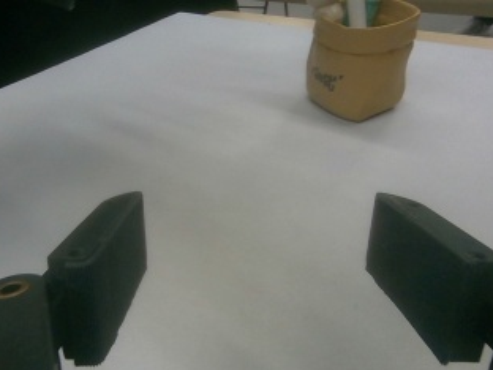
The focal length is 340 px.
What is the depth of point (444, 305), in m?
0.071
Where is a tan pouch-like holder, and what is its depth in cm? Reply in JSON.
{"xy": [357, 59], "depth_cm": 25.4}
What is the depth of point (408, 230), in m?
0.082
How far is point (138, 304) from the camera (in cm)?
18.8
